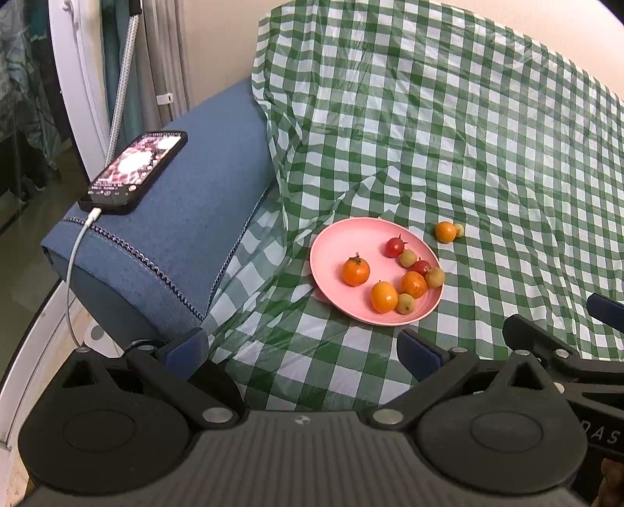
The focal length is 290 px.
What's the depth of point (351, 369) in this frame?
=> 0.319 metres
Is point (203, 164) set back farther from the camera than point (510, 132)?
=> no
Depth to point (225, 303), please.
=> 0.319 metres
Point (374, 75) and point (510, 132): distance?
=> 0.369 metres
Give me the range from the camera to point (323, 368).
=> 0.318 metres
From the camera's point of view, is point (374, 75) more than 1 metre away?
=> no
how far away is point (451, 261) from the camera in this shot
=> 0.448 metres
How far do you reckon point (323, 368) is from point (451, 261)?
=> 0.289 metres
